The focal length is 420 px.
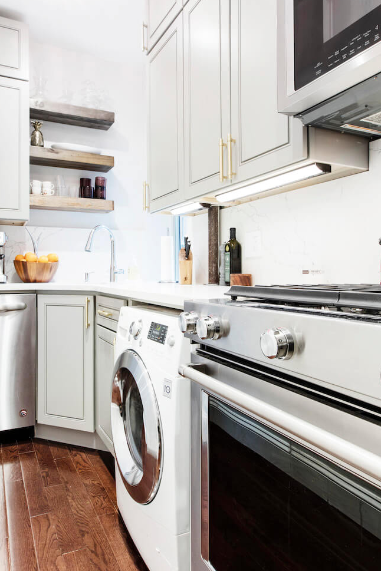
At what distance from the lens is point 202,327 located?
3.07 ft

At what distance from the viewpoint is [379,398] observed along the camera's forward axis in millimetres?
554

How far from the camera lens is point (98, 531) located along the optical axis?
1.60m

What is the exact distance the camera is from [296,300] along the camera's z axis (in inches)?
33.2

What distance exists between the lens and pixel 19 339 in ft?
8.03

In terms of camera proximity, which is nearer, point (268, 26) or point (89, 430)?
point (268, 26)

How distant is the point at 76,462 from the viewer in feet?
7.25

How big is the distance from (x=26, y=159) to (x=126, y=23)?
122 cm

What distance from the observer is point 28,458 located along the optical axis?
224 centimetres

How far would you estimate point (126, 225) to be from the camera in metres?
3.40

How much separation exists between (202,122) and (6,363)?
173 cm

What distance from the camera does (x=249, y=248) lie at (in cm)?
200

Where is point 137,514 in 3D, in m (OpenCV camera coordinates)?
(-0.18, 0.74, 1.37)

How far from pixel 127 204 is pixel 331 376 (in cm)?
298

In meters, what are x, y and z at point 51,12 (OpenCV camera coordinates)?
(-0.95, -1.86, 2.75)

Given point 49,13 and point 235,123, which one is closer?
point 235,123

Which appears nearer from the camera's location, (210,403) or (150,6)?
(210,403)

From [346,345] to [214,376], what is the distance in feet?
1.37

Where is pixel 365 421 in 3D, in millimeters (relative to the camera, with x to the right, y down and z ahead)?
(239, 186, 585)

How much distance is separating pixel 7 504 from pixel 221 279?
1.41 metres

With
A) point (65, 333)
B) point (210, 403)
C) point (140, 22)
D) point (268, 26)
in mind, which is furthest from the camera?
point (140, 22)

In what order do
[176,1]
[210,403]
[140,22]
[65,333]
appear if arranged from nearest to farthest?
[210,403]
[176,1]
[65,333]
[140,22]

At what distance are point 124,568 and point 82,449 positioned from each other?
40.9 inches
